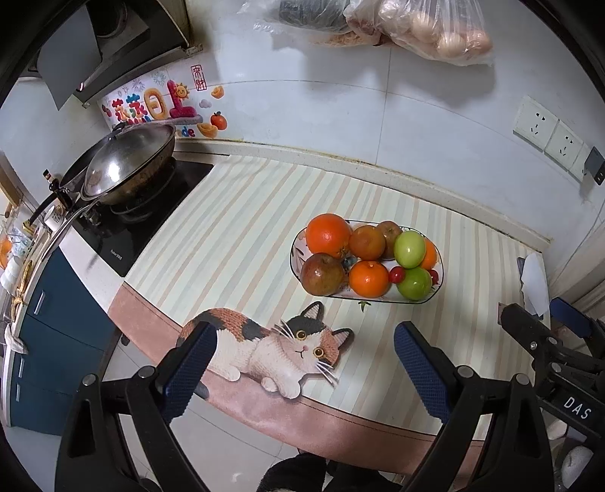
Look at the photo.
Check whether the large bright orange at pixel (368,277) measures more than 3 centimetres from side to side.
yes
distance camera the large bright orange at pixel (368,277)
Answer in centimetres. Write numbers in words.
thirty-three centimetres
